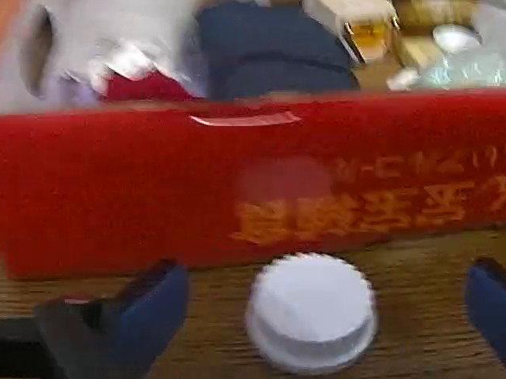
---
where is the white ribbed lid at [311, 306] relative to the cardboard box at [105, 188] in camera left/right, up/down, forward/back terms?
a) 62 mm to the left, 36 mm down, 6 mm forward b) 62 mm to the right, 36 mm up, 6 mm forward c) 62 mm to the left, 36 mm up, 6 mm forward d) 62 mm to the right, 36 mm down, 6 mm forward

d

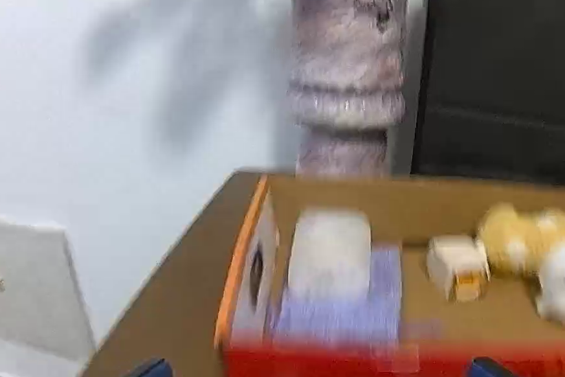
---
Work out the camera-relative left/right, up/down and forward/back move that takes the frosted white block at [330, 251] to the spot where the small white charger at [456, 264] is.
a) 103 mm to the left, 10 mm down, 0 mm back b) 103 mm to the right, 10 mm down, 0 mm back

b

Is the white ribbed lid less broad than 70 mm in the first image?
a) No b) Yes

b

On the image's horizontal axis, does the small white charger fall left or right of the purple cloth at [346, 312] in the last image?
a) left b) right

b

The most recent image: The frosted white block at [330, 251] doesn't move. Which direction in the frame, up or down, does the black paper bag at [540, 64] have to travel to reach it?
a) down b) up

a

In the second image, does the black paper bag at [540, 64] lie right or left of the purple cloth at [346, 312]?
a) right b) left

a

